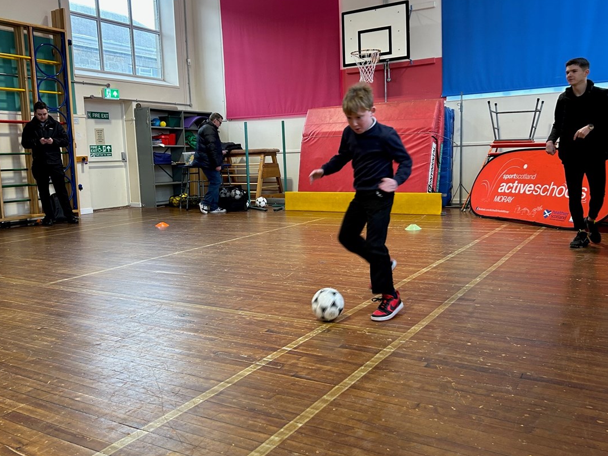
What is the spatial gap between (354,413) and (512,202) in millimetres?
6371

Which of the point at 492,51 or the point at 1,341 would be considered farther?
the point at 492,51

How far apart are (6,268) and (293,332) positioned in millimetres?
3696

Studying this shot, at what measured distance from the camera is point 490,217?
324 inches

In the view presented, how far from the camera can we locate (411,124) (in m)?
9.81

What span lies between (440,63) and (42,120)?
7356mm

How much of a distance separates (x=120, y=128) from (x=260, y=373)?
11.3 m

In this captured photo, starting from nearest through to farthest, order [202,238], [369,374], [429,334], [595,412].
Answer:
[595,412], [369,374], [429,334], [202,238]

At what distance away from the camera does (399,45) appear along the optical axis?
34.1ft

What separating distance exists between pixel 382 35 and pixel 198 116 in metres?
5.21

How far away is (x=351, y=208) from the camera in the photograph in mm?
3670

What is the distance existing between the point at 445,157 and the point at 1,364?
878 centimetres

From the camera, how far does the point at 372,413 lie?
7.30 ft

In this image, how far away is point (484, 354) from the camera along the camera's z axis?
2.82 metres

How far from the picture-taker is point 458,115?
10.6 metres

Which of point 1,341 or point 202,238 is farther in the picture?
point 202,238

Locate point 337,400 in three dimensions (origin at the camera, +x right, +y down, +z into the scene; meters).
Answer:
(0.15, 0.74, 2.35)

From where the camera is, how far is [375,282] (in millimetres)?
3534

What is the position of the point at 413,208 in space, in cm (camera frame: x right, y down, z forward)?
(183, -32, 909)

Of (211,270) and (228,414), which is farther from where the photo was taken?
(211,270)

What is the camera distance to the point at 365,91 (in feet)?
10.9

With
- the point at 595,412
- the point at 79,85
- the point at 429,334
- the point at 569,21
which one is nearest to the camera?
the point at 595,412

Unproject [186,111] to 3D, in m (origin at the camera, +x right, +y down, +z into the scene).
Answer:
(-2.85, -2.84, 13.15)
